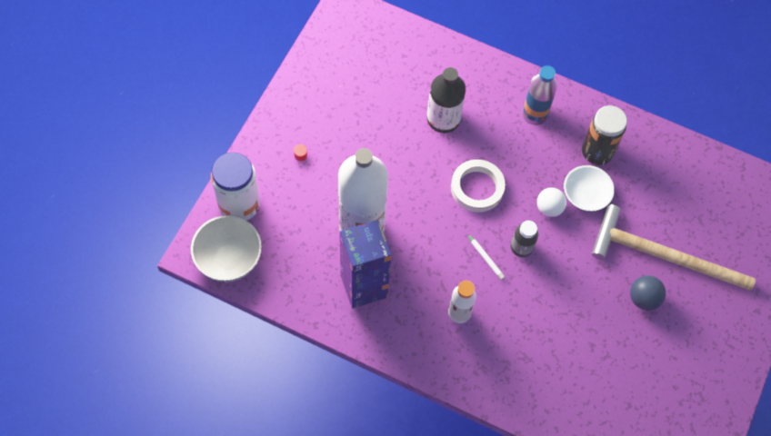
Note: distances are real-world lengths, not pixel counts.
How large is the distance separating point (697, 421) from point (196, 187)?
5.589ft

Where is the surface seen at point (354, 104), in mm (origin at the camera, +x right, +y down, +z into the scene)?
(-65, -236, 2307)

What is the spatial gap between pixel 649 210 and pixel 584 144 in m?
0.184

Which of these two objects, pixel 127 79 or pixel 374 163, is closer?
pixel 374 163

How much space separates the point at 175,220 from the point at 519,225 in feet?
4.511

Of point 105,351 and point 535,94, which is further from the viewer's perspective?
point 105,351

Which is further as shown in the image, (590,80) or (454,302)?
(590,80)

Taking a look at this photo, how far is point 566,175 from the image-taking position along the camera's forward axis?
2.253 m

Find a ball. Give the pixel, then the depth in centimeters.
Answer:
[551, 202], 216.8 centimeters

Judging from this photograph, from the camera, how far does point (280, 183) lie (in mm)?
2228

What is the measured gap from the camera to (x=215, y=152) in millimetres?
3298

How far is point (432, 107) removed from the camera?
222.0 centimetres

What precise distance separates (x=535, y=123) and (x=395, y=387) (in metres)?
1.020

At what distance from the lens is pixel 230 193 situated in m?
2.069

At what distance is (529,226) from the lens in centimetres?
210.4

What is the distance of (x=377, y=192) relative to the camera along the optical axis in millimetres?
1963

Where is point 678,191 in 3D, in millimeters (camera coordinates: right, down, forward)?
(589, -54, 2246)

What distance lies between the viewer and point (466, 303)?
2.029 meters
